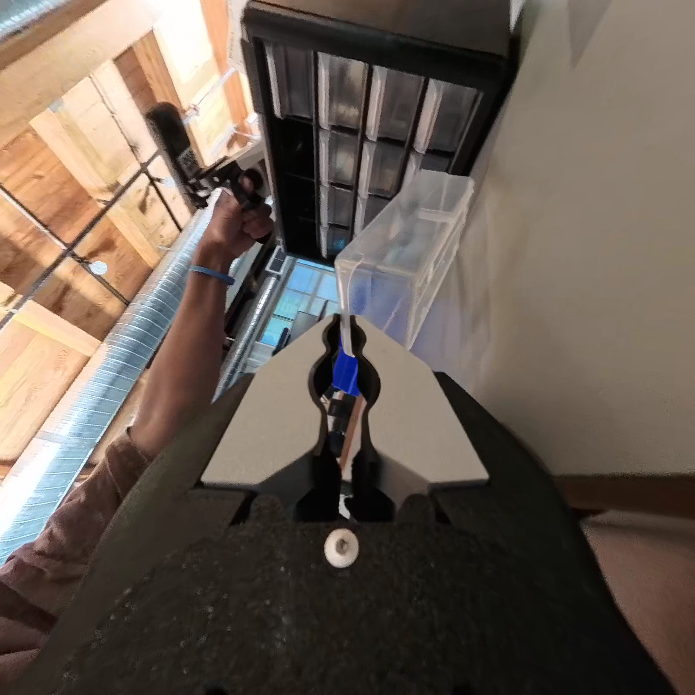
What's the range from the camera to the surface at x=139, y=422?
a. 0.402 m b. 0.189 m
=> a
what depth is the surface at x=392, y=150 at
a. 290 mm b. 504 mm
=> a
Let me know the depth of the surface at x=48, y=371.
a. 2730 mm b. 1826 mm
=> a
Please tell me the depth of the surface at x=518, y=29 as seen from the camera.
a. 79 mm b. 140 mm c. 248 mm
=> c
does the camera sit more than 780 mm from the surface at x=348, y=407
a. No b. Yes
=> b
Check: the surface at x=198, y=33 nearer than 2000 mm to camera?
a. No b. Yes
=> a
